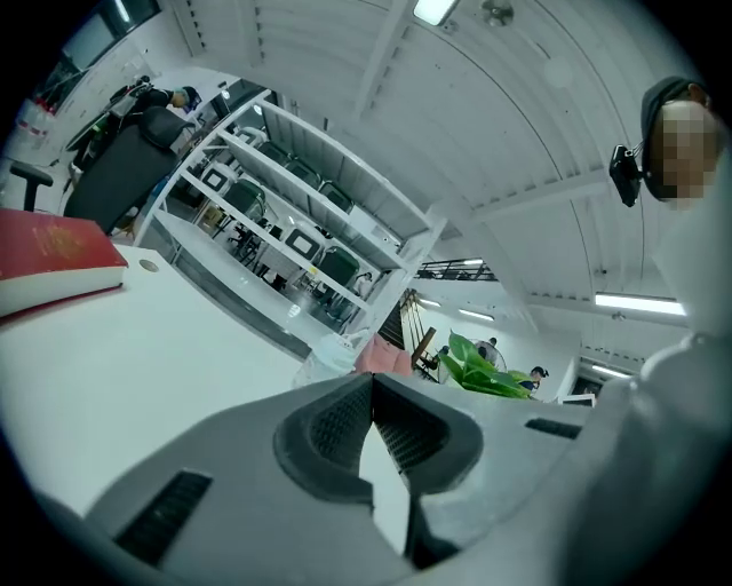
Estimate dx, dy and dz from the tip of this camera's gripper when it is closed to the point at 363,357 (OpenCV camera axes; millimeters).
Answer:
(-63, 521, 1279)

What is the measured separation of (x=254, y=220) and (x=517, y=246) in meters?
3.15

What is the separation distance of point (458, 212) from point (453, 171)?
20.39 inches

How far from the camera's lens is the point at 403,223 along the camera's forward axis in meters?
1.58

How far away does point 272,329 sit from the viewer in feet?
5.29

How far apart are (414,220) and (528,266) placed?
2.17 m

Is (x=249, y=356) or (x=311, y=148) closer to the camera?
(x=249, y=356)

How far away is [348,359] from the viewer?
320 mm

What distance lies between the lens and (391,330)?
459.3 centimetres

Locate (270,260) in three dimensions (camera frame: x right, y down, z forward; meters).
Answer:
(-1.596, -0.467, 2.533)

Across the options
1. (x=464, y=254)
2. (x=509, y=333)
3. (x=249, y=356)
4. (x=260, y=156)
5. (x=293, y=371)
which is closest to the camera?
(x=249, y=356)

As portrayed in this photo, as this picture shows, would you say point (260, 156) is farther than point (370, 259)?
No

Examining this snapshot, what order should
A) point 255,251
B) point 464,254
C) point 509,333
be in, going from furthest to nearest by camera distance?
point 464,254
point 509,333
point 255,251

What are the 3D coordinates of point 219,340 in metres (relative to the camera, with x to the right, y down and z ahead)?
(-0.322, 0.109, 0.291)

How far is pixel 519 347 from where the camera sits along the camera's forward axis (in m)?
3.00

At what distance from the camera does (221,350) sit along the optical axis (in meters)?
0.27

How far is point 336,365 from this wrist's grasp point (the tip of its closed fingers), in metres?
0.23

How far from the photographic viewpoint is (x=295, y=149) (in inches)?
52.08

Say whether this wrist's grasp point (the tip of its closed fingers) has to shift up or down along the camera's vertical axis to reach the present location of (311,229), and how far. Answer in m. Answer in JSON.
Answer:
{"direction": "up", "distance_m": 0.497}

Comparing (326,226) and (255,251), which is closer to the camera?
(326,226)

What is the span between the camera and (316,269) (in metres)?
1.08

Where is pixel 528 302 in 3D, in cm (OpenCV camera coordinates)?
(289.0, 24.4, 247.2)

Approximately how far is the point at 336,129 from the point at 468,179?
1944 mm

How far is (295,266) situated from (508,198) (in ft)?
10.02

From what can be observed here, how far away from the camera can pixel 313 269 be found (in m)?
1.07

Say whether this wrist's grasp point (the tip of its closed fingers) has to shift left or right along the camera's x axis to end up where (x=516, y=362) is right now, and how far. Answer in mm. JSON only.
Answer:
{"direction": "right", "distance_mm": 3135}

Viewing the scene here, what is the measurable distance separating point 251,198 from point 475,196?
2.39 metres
